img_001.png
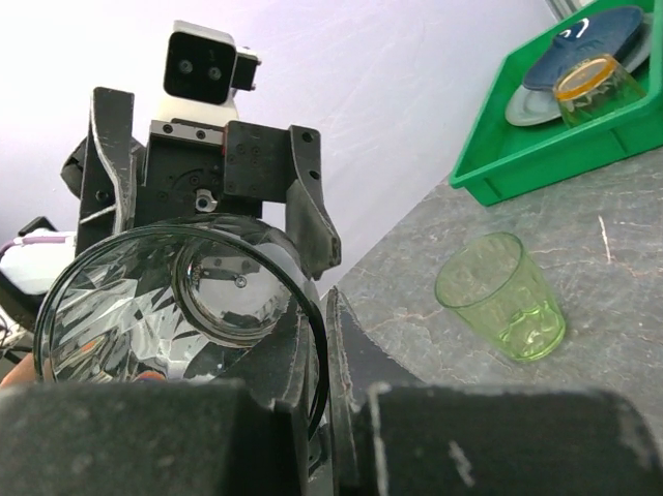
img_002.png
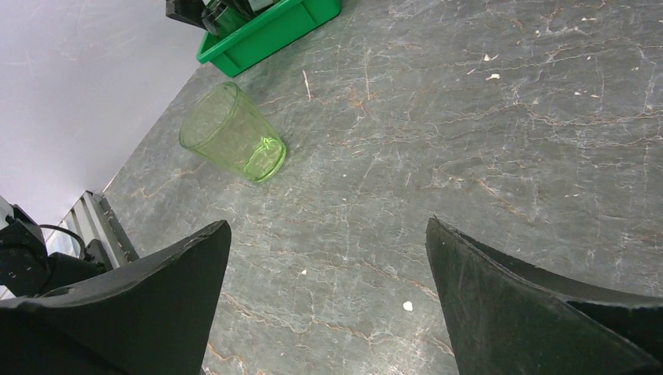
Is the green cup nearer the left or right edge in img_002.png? Left.
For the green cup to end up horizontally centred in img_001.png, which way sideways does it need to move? Left.
